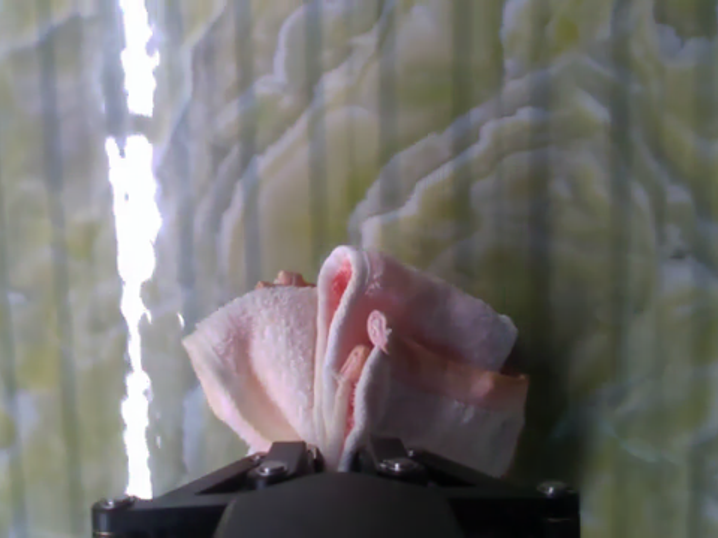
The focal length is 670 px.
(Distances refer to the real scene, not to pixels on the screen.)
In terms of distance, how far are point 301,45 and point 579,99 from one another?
151mm

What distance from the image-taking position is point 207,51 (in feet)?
1.24

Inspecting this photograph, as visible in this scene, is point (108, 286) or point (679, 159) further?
point (108, 286)

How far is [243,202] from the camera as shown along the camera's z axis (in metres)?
0.38

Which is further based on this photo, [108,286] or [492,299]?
[108,286]

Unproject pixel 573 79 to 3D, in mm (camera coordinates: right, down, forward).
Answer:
(111, -98, 351)

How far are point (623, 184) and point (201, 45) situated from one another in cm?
24.1

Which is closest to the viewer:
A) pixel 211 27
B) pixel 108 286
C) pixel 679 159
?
pixel 679 159

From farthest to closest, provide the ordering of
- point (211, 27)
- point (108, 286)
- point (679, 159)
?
1. point (108, 286)
2. point (211, 27)
3. point (679, 159)

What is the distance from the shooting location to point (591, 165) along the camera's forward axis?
1.161 ft

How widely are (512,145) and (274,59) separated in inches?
5.46

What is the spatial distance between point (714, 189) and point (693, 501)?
0.538 feet

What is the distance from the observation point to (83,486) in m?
0.42

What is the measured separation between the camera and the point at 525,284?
36.5cm

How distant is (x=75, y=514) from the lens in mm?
420

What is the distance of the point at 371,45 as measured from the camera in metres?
0.36

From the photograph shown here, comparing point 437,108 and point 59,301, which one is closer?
point 437,108

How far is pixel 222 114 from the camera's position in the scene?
0.38 m

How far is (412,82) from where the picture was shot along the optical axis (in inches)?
14.31

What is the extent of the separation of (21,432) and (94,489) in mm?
58

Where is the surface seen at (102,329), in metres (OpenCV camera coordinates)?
(-0.154, 0.036, 0.406)

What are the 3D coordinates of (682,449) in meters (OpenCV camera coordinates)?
(0.170, 0.095, 0.361)

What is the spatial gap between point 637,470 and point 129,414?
0.956 ft
